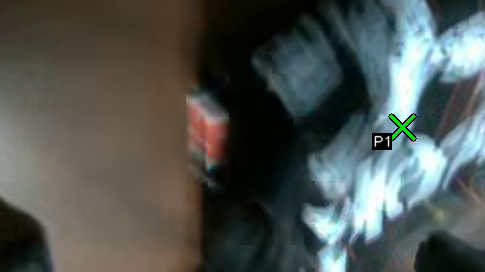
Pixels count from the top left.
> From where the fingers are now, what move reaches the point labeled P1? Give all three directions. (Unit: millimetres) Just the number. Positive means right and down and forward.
(+42, -20, +21)
